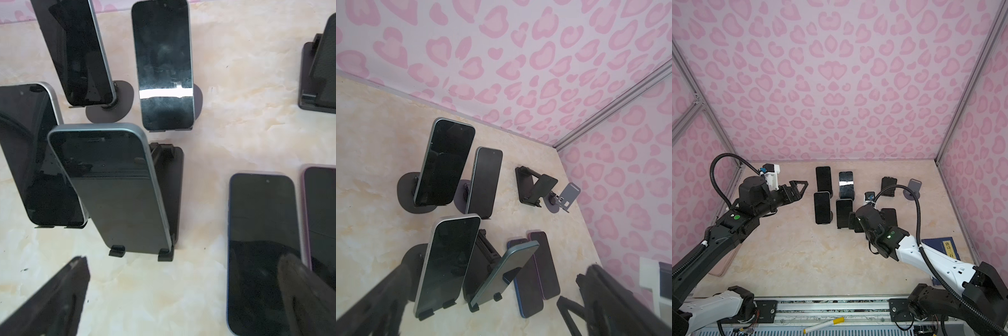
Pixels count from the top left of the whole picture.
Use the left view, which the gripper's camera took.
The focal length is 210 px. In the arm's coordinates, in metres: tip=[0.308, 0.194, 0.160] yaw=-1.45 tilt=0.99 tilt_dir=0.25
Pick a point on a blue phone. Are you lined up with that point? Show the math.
Blue phone: at (261, 238)
Where the gripper would land if lowered vertically: (207, 270)
Error right in the picture ≈ 0.059 m
Error up in the picture ≈ 0.026 m
Picture right, in the arm's axes = (cos(yaw), sin(yaw)) = (cos(-1.45), sin(-1.45)) = (0.121, -0.993)
Picture up, in the arm's axes = (-sin(yaw), cos(yaw)) = (0.993, 0.121)
Move = error right × picture right + error up × picture up = 0.059 × (0.121, -0.993) + 0.026 × (0.993, 0.121) = (0.033, -0.055) m
Target = tip + move = (0.308, 0.194) + (0.033, -0.055) = (0.341, 0.139) m
Length of the move = √(0.033² + (-0.055)²) = 0.064 m
Lined up (within 0.02 m)? 0.064 ≥ 0.02, so no
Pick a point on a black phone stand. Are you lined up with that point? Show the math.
Black phone stand: at (170, 185)
Where the gripper would land if lowered vertically: (207, 270)
Error right in the picture ≈ -0.040 m
Error up in the picture ≈ 0.087 m
Picture right, in the arm's axes = (cos(yaw), sin(yaw)) = (cos(-1.45), sin(-1.45)) = (0.121, -0.993)
Picture up, in the arm's axes = (-sin(yaw), cos(yaw)) = (0.993, 0.121)
Move = error right × picture right + error up × picture up = -0.040 × (0.121, -0.993) + 0.087 × (0.993, 0.121) = (0.082, 0.050) m
Target = tip + move = (0.308, 0.194) + (0.082, 0.050) = (0.390, 0.244) m
Length of the move = √(0.082² + 0.050²) = 0.096 m
Lined up (within 0.02 m)? 0.096 ≥ 0.02, so no
